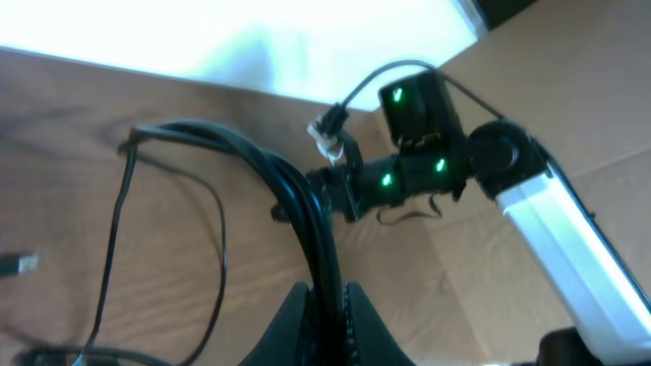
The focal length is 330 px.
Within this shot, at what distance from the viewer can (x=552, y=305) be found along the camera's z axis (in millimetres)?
850

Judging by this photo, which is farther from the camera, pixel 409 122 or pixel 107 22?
pixel 107 22

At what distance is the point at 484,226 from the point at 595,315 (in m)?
0.652

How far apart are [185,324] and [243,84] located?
1.370ft

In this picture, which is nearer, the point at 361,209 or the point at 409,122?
the point at 409,122

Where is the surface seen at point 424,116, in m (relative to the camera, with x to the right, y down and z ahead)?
(0.099, -0.069, 0.338)

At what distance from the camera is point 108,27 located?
373 millimetres

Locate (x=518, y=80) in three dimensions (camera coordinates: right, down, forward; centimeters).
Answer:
(47.7, -25.8, 82.2)

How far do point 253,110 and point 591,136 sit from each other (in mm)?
756

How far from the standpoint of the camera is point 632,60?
70.9 centimetres

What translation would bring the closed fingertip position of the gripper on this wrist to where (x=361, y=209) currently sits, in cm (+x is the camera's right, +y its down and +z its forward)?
(3.9, -0.4, 28.1)

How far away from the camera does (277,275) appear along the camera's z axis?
19.50 inches

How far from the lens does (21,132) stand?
32.4cm

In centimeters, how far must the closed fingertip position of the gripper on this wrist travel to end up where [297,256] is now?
45.9

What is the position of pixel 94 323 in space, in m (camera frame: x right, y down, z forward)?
(-0.218, 0.131, 0.304)

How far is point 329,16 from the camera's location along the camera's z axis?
0.526 metres

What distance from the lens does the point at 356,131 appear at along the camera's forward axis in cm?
91.3

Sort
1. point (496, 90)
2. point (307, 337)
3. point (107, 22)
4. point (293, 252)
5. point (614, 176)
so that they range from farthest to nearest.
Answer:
1. point (496, 90)
2. point (614, 176)
3. point (293, 252)
4. point (107, 22)
5. point (307, 337)

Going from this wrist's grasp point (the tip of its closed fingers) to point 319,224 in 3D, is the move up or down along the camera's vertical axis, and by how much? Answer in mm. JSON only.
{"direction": "up", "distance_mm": 23}

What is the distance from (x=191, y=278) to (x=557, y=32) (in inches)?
36.67

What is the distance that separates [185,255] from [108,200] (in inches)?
4.12

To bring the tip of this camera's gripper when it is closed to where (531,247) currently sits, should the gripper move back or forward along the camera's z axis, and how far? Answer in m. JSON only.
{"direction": "forward", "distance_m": 0.216}

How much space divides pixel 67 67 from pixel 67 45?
0.085 ft

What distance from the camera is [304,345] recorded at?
0.071 meters

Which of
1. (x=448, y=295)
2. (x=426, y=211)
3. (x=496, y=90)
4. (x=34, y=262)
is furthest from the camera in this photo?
(x=426, y=211)

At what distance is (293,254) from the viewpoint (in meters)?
0.537

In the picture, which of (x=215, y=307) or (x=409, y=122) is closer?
(x=409, y=122)
